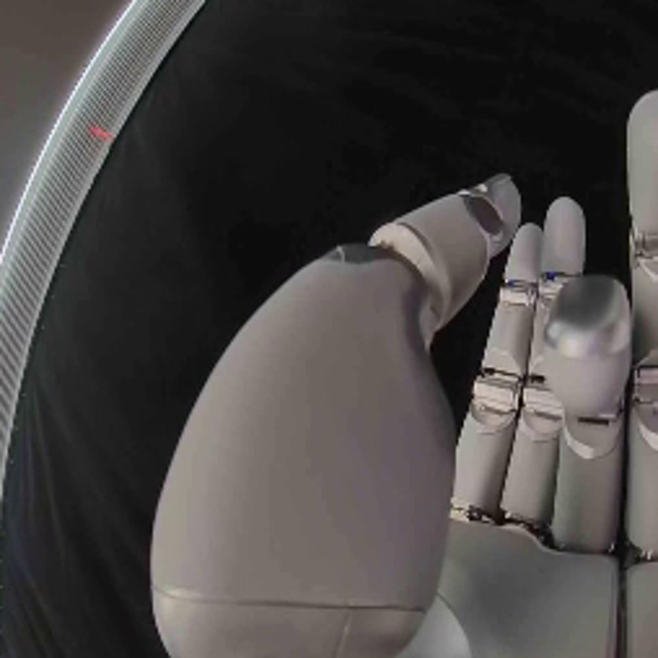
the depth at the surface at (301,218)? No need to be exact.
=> Close to 69 centimeters.
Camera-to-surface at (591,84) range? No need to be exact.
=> Somewhere near 49 centimeters.
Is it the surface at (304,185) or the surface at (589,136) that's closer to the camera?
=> It's the surface at (589,136).
